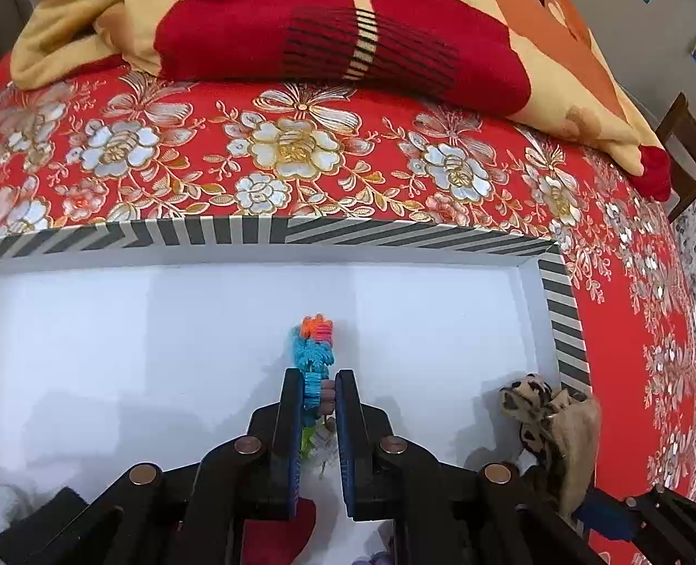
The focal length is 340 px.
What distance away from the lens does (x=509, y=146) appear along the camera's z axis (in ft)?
0.804

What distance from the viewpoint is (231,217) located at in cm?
12.0

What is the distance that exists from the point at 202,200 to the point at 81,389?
0.111 metres

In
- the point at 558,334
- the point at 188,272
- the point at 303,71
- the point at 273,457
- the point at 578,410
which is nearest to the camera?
the point at 273,457

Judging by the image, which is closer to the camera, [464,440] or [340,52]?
[464,440]

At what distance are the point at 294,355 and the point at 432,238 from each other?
81 millimetres

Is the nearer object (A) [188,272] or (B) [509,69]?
(A) [188,272]

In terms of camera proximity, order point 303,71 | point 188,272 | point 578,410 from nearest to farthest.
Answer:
point 578,410, point 188,272, point 303,71

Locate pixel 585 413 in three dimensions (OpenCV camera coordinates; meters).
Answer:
(0.102, 0.052, 0.110)

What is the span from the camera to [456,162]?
0.216m

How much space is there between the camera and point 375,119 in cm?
21.1

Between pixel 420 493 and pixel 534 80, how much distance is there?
0.303 metres

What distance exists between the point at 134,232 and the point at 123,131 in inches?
4.10

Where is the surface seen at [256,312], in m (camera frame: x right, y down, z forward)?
(-0.040, 0.013, 0.145)

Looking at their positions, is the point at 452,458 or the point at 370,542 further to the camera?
the point at 452,458

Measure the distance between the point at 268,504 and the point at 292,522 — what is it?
2.49 inches

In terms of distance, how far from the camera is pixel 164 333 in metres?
0.130

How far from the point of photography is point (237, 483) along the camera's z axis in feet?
0.199

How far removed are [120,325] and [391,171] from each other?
0.170m

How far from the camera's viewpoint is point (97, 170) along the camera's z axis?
5.90 inches

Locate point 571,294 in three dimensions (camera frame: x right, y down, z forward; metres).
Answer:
(0.122, 0.005, 0.156)

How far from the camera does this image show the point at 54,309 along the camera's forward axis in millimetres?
117

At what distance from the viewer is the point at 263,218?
12.4 cm
